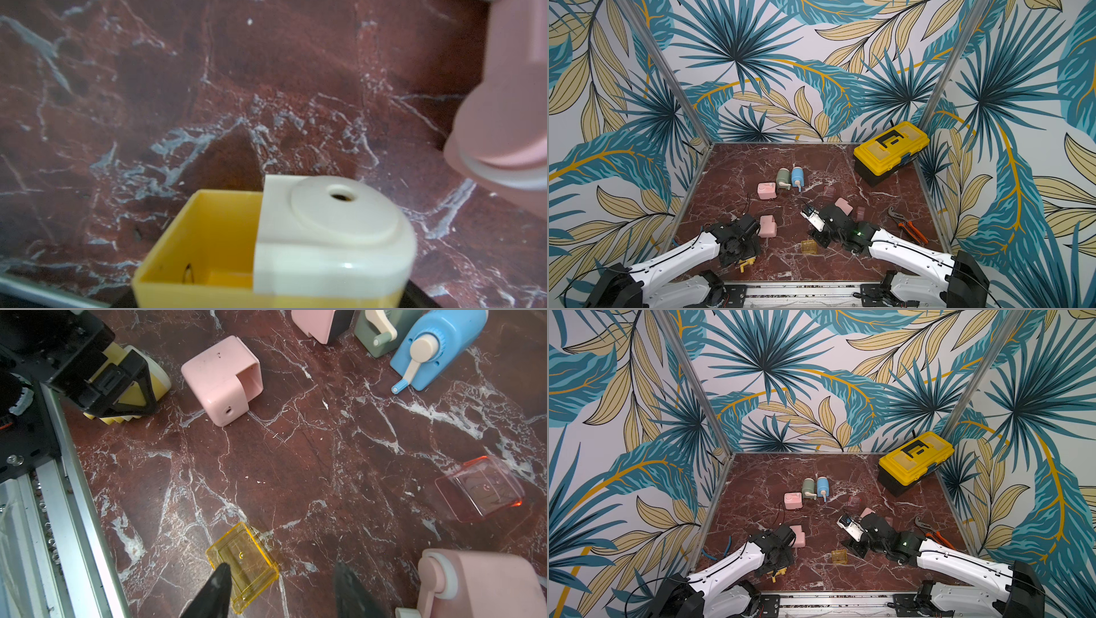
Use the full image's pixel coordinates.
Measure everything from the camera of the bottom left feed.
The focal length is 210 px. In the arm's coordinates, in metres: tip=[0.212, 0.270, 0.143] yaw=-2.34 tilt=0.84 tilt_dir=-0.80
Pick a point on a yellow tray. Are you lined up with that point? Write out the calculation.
Yellow tray: at (243, 566)
Where the gripper would land if lowered vertically: (277, 557)
Offset right in the image ~ -0.035 m
Offset up in the image ~ -0.008 m
Image right, in the arm's axes = (cos(yaw), sin(yaw)) = (cos(-2.34), sin(-2.34)) = (-0.696, -0.718)
Image up, in the arm's axes = (-sin(yaw), cos(yaw)) = (0.718, -0.696)
Move = offset right * image right + offset up * image up = -0.035 * (-0.696, -0.718) + (-0.008) * (0.718, -0.696) = (0.019, 0.031) m
New position = tip + move = (0.212, 0.270) + (0.019, 0.031) = (0.231, 0.301) m
Distance to move = sqrt(0.019**2 + 0.031**2) = 0.036 m
Lined up (within 0.02 m)? 0.036 >= 0.02, so no
